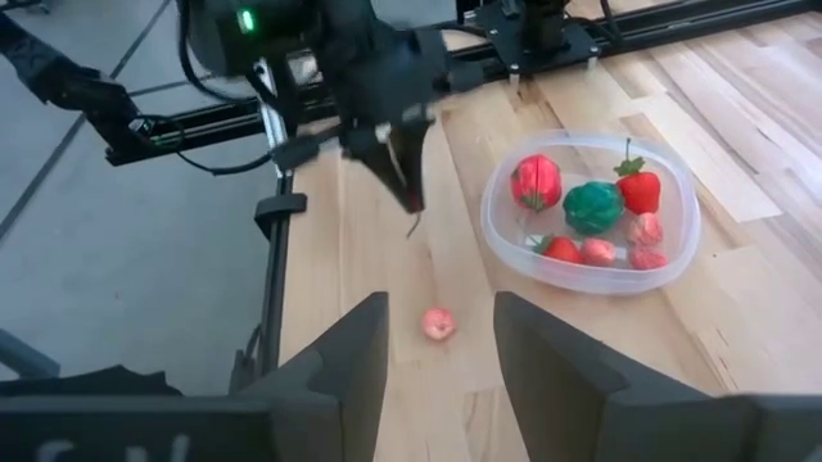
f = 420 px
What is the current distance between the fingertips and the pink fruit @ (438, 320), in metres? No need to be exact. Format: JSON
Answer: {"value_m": 0.24}
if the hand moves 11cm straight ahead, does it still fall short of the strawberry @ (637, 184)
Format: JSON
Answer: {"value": true}
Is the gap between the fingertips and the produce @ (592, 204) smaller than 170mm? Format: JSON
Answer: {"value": false}
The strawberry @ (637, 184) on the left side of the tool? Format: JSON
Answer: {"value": false}
